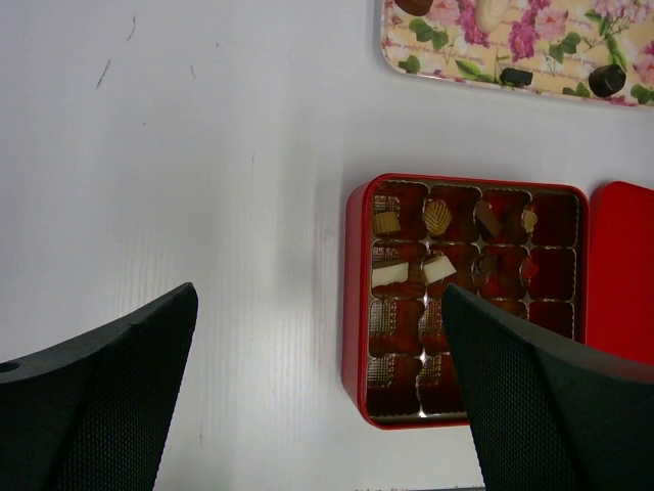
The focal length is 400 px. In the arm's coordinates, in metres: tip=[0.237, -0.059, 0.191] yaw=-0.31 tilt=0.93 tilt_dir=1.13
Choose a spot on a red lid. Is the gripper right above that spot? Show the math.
Red lid: pixel (620, 270)
Spot straight below the gripper: (282, 279)
Offset right in the picture ≈ 0.322 m
Offset up in the picture ≈ 0.007 m
Picture right, in the arm's axes = (cos(yaw), sin(yaw)) = (cos(-0.31), sin(-0.31)) = (0.952, -0.305)
Picture up, in the arm's axes = (-sin(yaw), cos(yaw)) = (0.305, 0.952)
Move = offset right * picture right + offset up * picture up = 0.322 * (0.952, -0.305) + 0.007 * (0.305, 0.952) = (0.309, -0.092) m
Target = tip + move = (0.237, -0.059) + (0.309, -0.092) = (0.546, -0.151) m
Distance to move = sqrt(0.309^2 + (-0.092)^2) = 0.322 m
Lined up (within 0.02 m)? 0.322 >= 0.02, so no
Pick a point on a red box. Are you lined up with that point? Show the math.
Red box: pixel (405, 365)
Spot straight below the gripper: (282, 279)
Offset right in the picture ≈ 0.100 m
Offset up in the picture ≈ -0.071 m
Picture right, in the arm's axes = (cos(yaw), sin(yaw)) = (cos(-0.31), sin(-0.31)) = (0.952, -0.305)
Picture up, in the arm's axes = (-sin(yaw), cos(yaw)) = (0.305, 0.952)
Move = offset right * picture right + offset up * picture up = 0.100 * (0.952, -0.305) + (-0.071) * (0.305, 0.952) = (0.074, -0.098) m
Target = tip + move = (0.237, -0.059) + (0.074, -0.098) = (0.311, -0.157) m
Distance to move = sqrt(0.074^2 + (-0.098)^2) = 0.123 m
Lined up (within 0.02 m)? 0.123 >= 0.02, so no
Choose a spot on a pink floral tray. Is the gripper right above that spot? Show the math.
Pink floral tray: pixel (557, 40)
Spot straight below the gripper: (282, 279)
Offset right in the picture ≈ 0.250 m
Offset up in the picture ≈ 0.219 m
Picture right, in the arm's axes = (cos(yaw), sin(yaw)) = (cos(-0.31), sin(-0.31)) = (0.952, -0.305)
Picture up, in the arm's axes = (-sin(yaw), cos(yaw)) = (0.305, 0.952)
Move = offset right * picture right + offset up * picture up = 0.250 * (0.952, -0.305) + 0.219 * (0.305, 0.952) = (0.305, 0.132) m
Target = tip + move = (0.237, -0.059) + (0.305, 0.132) = (0.542, 0.073) m
Distance to move = sqrt(0.305^2 + 0.132^2) = 0.332 m
Lined up (within 0.02 m)? 0.332 >= 0.02, so no
